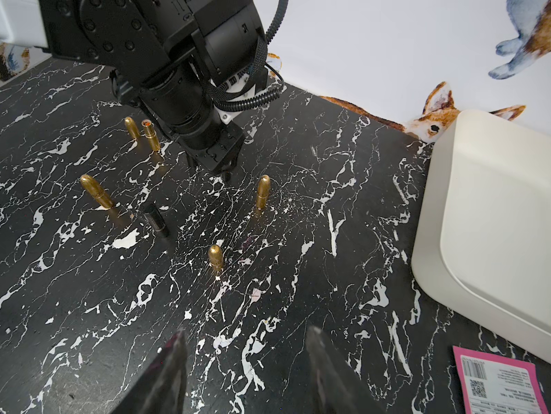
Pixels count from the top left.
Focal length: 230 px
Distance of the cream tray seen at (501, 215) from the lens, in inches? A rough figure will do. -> Estimated at 19 inches.
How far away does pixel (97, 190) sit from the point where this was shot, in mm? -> That's 319 millimeters.
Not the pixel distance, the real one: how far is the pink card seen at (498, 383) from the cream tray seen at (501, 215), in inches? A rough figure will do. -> Somewhere around 11 inches.
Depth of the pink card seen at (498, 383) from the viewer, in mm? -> Roughly 338 millimeters from the viewpoint.
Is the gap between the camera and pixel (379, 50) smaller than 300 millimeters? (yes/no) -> no
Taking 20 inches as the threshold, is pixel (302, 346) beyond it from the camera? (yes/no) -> no
